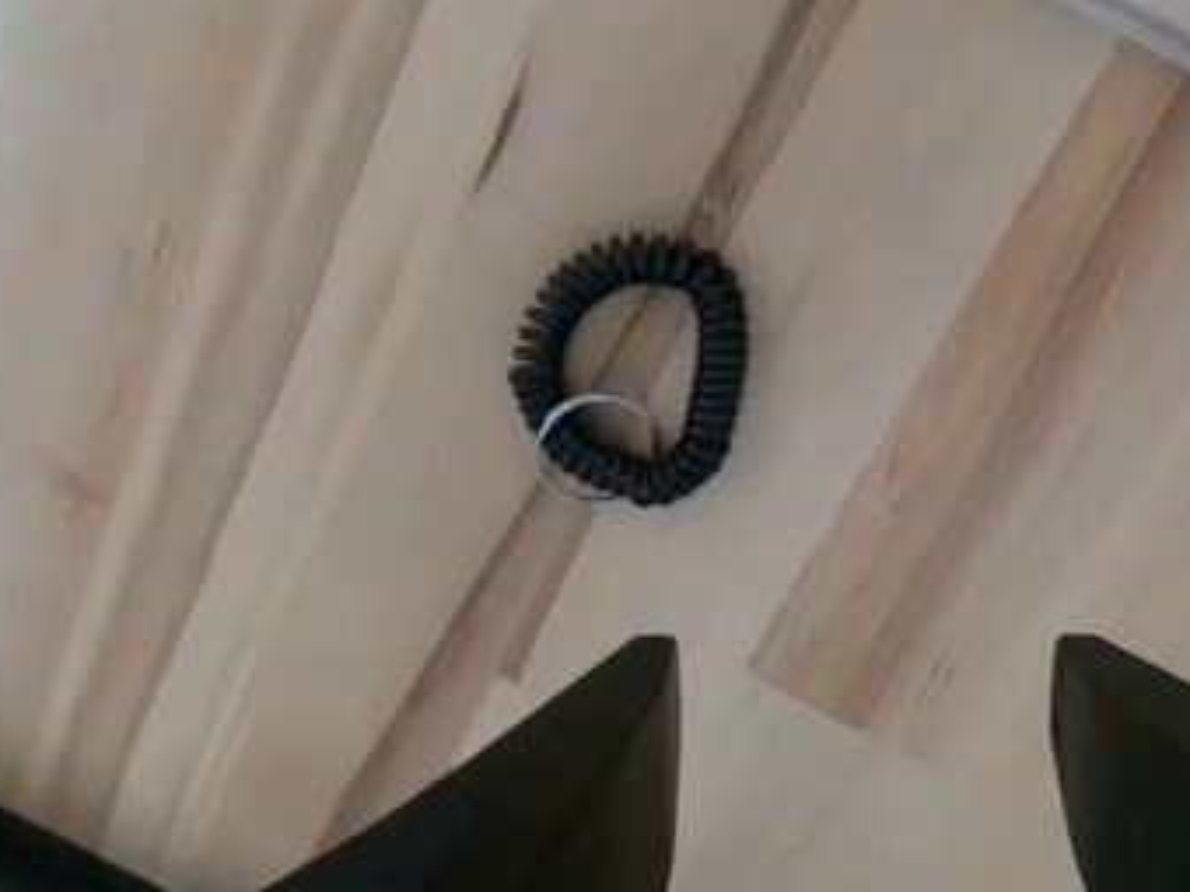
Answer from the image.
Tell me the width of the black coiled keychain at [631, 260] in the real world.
Roughly 1.7in
